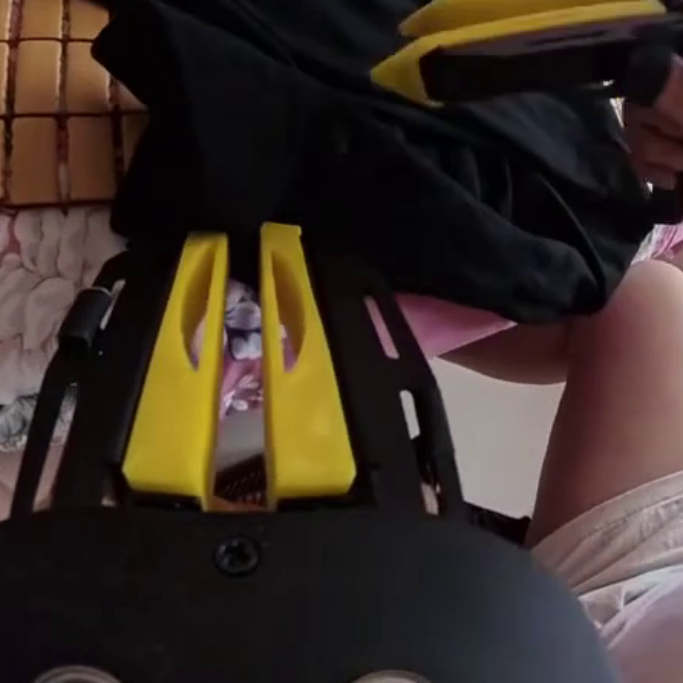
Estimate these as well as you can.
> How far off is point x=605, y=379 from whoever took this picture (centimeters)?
48.4 centimeters
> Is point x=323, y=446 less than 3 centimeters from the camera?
no
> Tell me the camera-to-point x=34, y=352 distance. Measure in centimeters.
17.7 centimeters
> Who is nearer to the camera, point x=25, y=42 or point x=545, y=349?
point x=25, y=42
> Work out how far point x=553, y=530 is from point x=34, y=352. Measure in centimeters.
48.4 centimeters
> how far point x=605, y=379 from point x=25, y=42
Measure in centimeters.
62.5 centimeters
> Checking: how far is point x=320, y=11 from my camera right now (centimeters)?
21.9 centimeters
